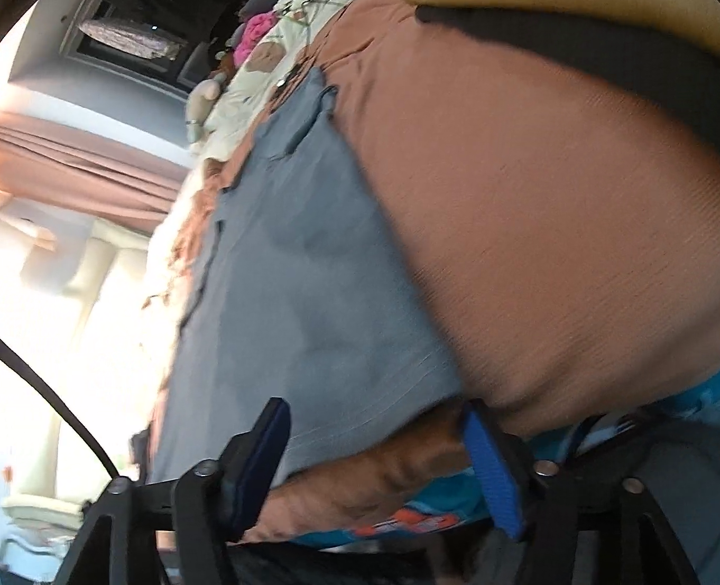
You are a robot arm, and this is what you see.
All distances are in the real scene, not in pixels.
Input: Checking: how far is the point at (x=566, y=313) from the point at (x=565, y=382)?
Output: 26 millimeters.
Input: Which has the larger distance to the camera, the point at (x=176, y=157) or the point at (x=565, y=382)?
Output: The point at (x=176, y=157).
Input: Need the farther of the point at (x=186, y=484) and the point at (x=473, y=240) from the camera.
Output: The point at (x=473, y=240).
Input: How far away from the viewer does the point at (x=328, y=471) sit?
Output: 131 millimeters.
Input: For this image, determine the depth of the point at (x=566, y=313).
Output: 107 millimeters.
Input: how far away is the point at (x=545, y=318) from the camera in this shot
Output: 114 millimeters.
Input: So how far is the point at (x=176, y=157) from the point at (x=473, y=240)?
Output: 2123 millimeters.
